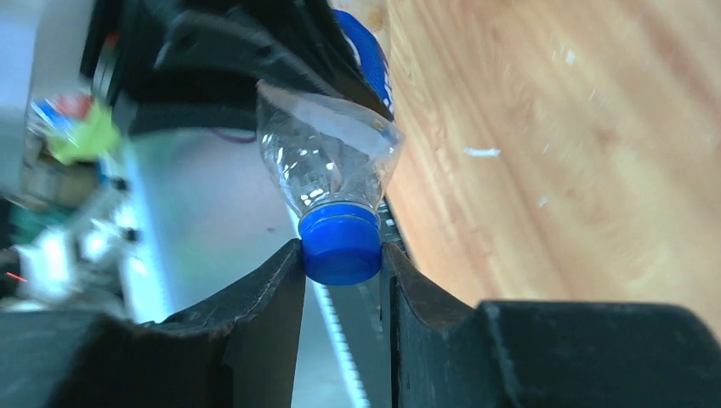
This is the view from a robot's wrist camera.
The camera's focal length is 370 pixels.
Please say distance from gripper finger tip until the bottle at (332, 144).
around 0.041 m

Compute the distance from the fingertips to the blue cap.
around 0.026 m

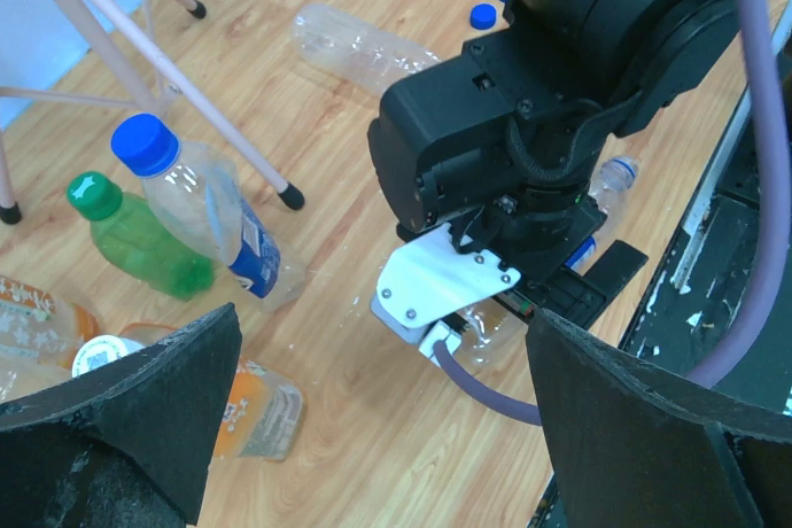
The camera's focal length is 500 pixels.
Please say distance from gripper finger tip until the green bottle.
around 0.300 m

Compute the distance from the fingertips to the blue cap at (144, 140).
around 0.185 m

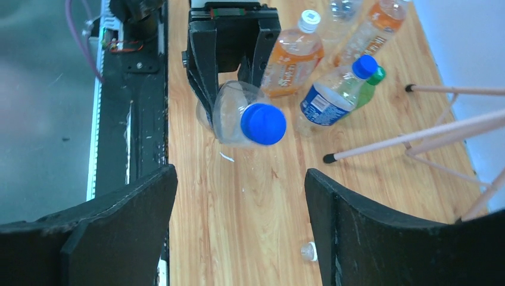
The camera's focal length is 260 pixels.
Please say distance from gripper finger tip until the blue cap at (264, 124).
around 0.046 m

Compute the distance from the fingertips to the bottle at (330, 100).
around 0.314 m

